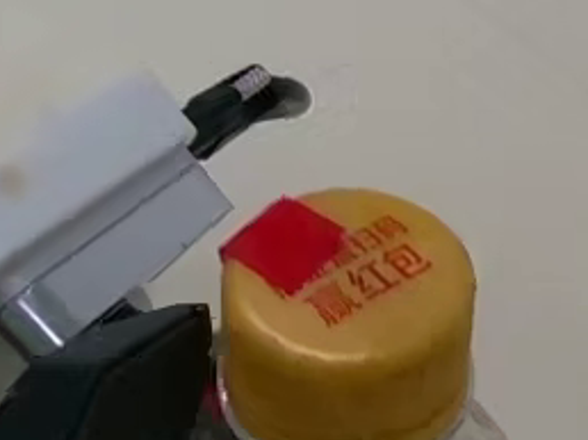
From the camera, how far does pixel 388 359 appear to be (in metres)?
0.098

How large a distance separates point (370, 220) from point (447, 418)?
0.027 metres

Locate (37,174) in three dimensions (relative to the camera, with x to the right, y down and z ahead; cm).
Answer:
(-3.7, -0.7, 13.8)

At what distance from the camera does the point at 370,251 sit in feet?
0.355

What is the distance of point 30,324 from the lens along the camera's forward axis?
0.135 metres

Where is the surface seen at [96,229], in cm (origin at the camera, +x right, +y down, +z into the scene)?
(-2.9, 0.1, 14.2)

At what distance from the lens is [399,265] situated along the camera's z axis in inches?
4.20

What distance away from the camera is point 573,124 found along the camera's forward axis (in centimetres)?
39.3

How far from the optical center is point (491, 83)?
41.4cm

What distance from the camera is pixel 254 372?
104 mm

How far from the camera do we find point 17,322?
0.136 meters

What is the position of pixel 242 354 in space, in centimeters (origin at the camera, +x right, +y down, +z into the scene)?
(-0.6, 1.5, 10.5)

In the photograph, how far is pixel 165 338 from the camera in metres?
0.089

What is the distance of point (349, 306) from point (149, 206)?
0.181 feet
